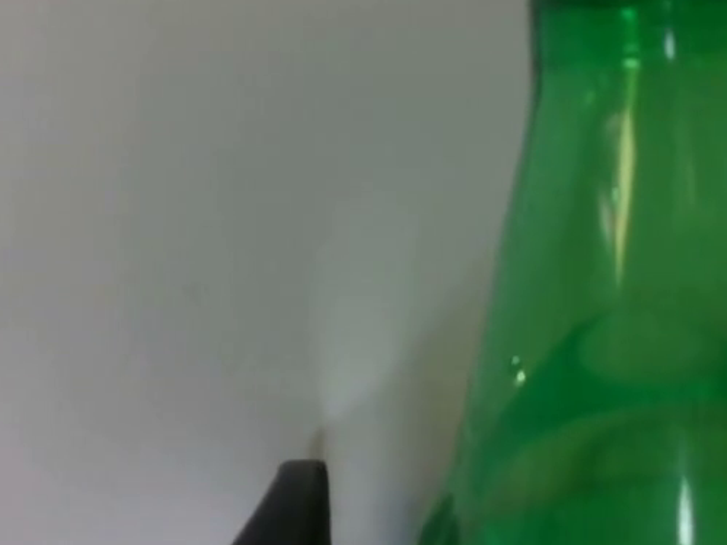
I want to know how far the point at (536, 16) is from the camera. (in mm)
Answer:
111 mm or so.
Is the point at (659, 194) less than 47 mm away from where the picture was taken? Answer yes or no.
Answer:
No
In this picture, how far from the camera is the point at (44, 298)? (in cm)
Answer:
It's about 12.0 cm away.
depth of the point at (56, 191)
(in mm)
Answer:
Its depth is about 116 mm.
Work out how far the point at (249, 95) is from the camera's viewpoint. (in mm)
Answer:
Somewhere near 113 mm.
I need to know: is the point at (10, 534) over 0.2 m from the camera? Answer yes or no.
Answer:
No
